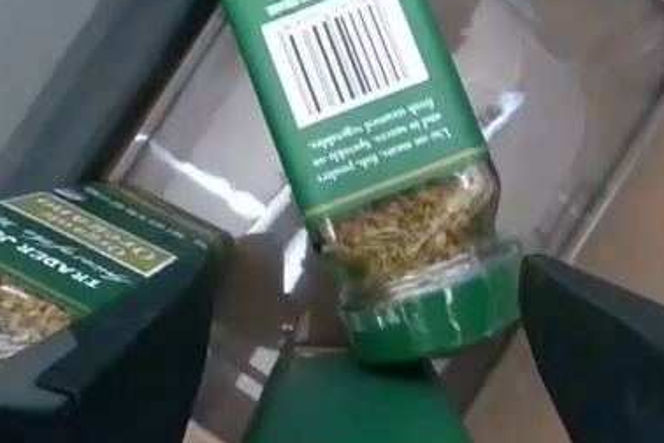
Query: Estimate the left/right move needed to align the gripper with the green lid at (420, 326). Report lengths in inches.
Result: Roughly 0.5 in to the right for the green lid at (420, 326).
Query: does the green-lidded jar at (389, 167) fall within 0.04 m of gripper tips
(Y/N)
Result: Y.
